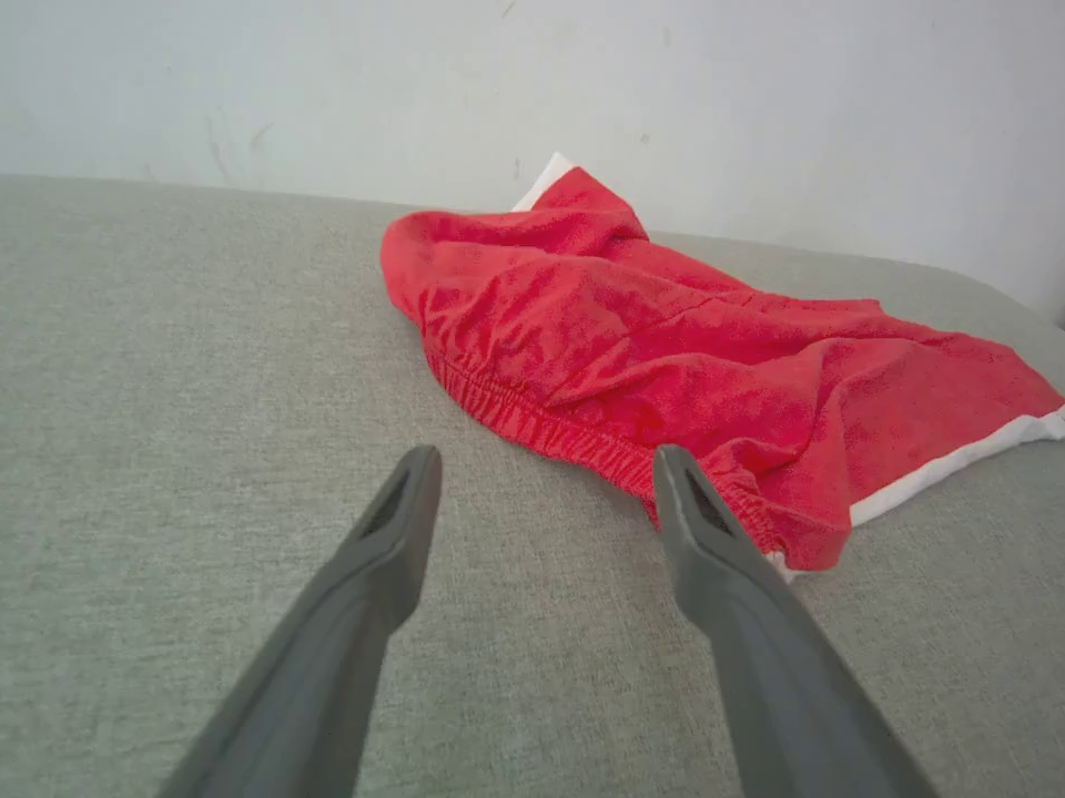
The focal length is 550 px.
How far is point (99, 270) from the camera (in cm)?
24.1
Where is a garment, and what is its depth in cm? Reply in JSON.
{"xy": [607, 350], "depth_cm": 20.1}
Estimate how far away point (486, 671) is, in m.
0.148
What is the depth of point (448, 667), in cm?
14.6
